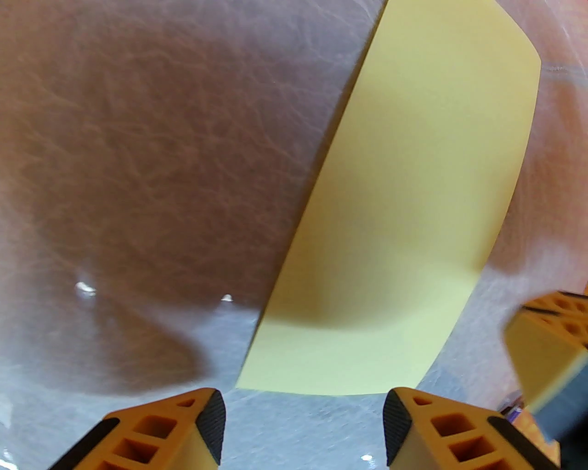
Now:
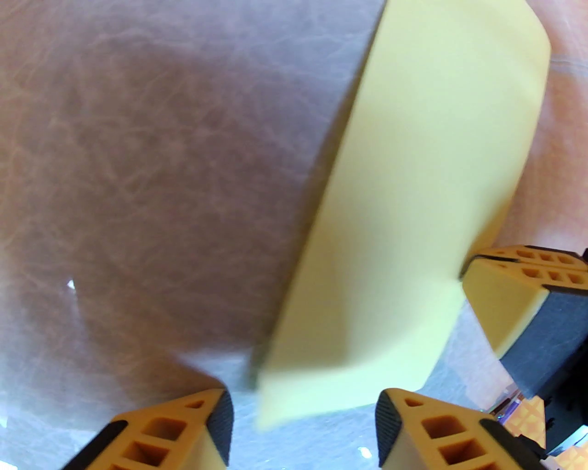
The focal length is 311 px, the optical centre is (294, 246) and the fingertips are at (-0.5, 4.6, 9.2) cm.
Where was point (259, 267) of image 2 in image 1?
[258, 256]
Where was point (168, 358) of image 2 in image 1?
[175, 335]
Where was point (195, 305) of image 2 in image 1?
[202, 287]
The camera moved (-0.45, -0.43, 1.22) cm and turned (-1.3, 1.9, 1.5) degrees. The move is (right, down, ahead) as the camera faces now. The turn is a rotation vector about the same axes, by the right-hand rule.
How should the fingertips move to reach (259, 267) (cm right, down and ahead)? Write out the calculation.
Same point in image 1: (258, 256)
Lens distortion: small
Corrected for the turn = (258, 256) rotated by (1.3, -1.9, -1.5) degrees = (248, 250)
Disparity in y = 250 - 267 = -17 px
Pixels from centre = 250 - 246 = 4 px
Depth = (focal length * move down - pixels from centre * move ahead) / disparity = (311 * (-0.43) - 4 * 1.22) / (-17) = (-133.73 - 4.88) / (-17) = -138.61 / (-17) = 8.2 cm
Right of the camera = (x - centre x) * depth / focal length = (259 - 294) * 8.2 / 311 = -0.9 cm
Down from the camera = (y - centre y) * depth / focal length = (267 - 246) * 8.2 / 311 = 0.6 cm
From the fingertips = (right, down, depth) - fingertips = (-0.9, 0.6, 8.2) - (-0.5, 4.6, 9.2) = (-0.4, -4.0, -1.0) cm
Would the fingertips close on that exact spot? no
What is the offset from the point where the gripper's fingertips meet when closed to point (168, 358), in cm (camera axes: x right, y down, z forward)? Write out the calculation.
Same point in image 1: (175, 335)
Lens distortion: too large to triangulate
Estimated depth: about 7.7 cm
Right of the camera: about -3.5 cm
Down from the camera: about 3.2 cm
From the fingertips = (right, down, depth) - fingertips = (-3.5, 3.2, 7.7) - (-0.5, 4.6, 9.2) = (-3.0, -1.4, -1.5) cm
Would the fingertips close on that exact spot? no
